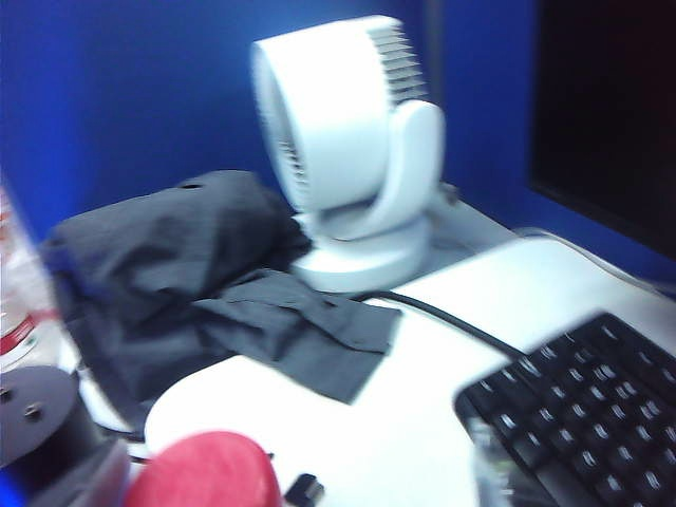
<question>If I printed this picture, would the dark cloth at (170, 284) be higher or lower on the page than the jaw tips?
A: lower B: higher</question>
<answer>B</answer>
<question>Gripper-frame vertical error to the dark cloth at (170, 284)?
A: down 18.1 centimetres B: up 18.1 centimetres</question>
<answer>A</answer>
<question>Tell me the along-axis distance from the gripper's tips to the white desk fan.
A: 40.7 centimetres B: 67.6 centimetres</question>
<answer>A</answer>
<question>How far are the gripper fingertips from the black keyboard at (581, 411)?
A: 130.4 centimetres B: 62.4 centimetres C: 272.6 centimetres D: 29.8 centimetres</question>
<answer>D</answer>
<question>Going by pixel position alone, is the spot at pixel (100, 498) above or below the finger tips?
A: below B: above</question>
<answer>A</answer>
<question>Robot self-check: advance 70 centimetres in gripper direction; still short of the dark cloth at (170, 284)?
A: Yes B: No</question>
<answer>B</answer>
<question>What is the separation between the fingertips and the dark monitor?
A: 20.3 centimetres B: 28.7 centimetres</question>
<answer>B</answer>
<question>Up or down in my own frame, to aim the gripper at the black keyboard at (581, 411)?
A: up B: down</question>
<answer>B</answer>
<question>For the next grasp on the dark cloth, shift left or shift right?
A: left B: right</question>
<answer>A</answer>
